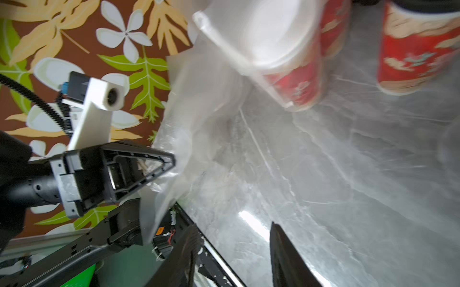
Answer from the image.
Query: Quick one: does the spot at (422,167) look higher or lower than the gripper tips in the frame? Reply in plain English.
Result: The spot at (422,167) is higher in the frame.
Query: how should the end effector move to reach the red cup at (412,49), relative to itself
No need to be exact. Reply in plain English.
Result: 180 mm to the right, 94 mm up and 120 mm forward to reach the red cup at (412,49).
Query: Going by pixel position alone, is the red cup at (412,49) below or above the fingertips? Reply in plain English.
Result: The red cup at (412,49) appears above the fingertips in the photo.
